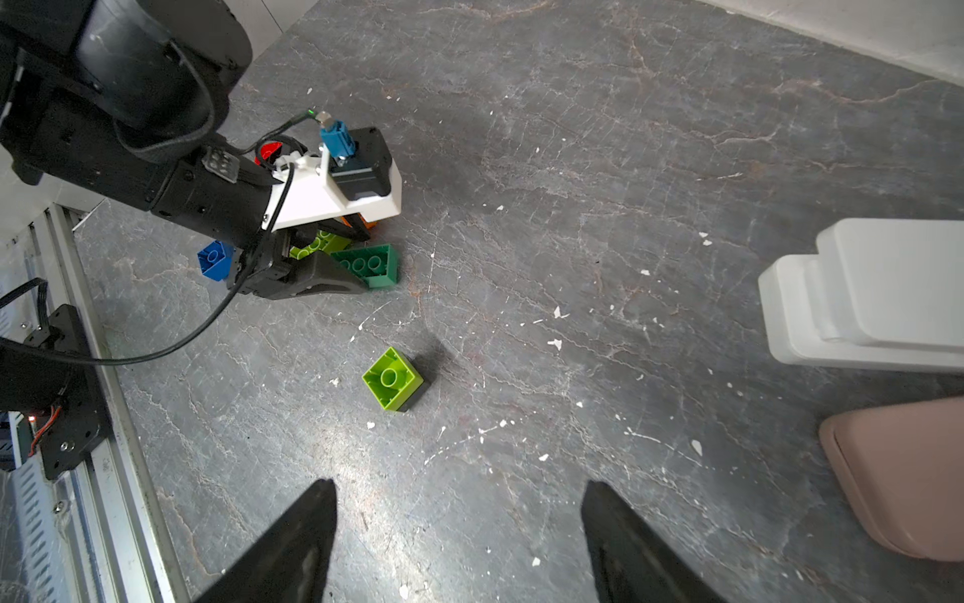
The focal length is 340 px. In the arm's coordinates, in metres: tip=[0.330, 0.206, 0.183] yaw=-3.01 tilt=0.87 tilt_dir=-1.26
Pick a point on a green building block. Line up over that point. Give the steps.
Green building block: pixel (393, 380)
Spot straight below the gripper: (515, 469)
Offset right in the image ≈ -0.094 m
Offset up in the image ≈ 0.060 m
Image right, in the arm's axes = (cos(yaw), sin(yaw)) = (cos(-3.01), sin(-3.01)) = (-0.991, -0.131)
Image up, in the arm's axes = (-sin(yaw), cos(yaw)) = (0.131, -0.991)
Move = offset right · image right + offset up · image up = -0.094 · (-0.991, -0.131) + 0.060 · (0.131, -0.991) = (0.101, -0.047) m
Target = tip + move = (0.330, 0.206) + (0.101, -0.047) = (0.431, 0.159) m
Length of the move = √(0.101² + (-0.047)²) = 0.111 m
Lined up before the move (within 0.02 m)? 0.111 ≥ 0.02, so no
